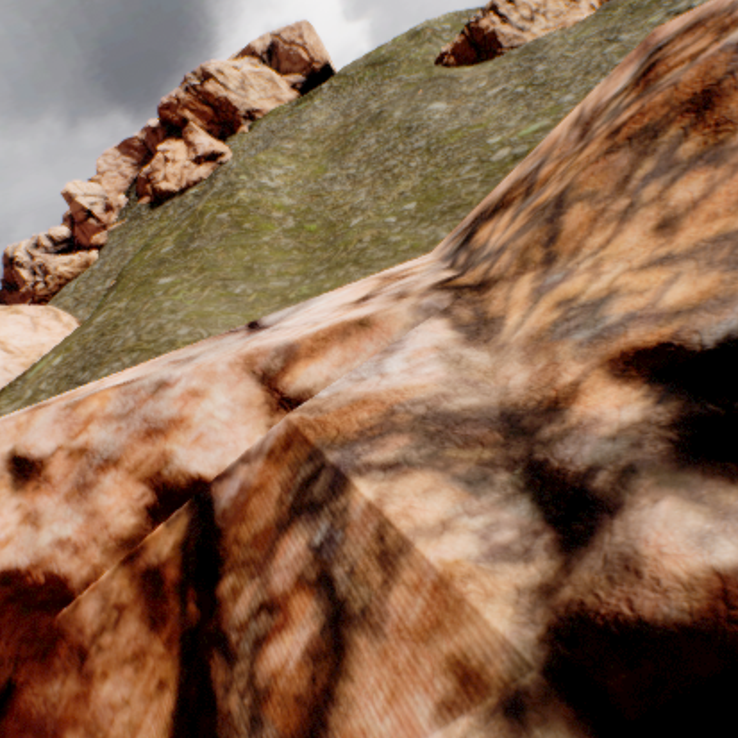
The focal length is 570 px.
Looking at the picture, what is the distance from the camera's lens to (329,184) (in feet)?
138

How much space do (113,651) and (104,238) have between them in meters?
77.5

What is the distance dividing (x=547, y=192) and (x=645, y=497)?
2.84 meters

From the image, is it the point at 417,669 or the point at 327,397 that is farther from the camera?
the point at 327,397

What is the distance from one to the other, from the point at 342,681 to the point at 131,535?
2.23 metres

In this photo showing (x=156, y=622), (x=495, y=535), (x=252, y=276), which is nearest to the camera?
(x=495, y=535)

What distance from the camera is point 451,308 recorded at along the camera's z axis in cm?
393

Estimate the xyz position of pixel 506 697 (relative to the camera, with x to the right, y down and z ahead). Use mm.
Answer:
(454, 1096, 1972)

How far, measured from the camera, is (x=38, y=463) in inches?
173

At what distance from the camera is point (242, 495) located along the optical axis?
3.19 metres

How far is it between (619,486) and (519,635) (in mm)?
655

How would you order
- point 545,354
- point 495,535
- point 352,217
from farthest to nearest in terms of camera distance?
1. point 352,217
2. point 545,354
3. point 495,535

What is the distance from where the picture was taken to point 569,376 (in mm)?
2813

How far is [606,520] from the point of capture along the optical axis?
2.14m

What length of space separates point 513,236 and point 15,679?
4.67 metres

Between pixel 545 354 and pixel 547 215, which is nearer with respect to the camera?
pixel 545 354

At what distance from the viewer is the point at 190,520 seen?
3.34 meters

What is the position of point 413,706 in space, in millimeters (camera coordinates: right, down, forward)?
(161, 1267, 2199)

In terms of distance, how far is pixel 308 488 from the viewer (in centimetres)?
289

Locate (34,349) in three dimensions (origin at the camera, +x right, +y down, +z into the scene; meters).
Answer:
(-20.45, -1.23, 33.77)

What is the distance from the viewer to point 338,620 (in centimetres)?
254

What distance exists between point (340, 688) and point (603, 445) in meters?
1.48

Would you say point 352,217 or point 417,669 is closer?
point 417,669
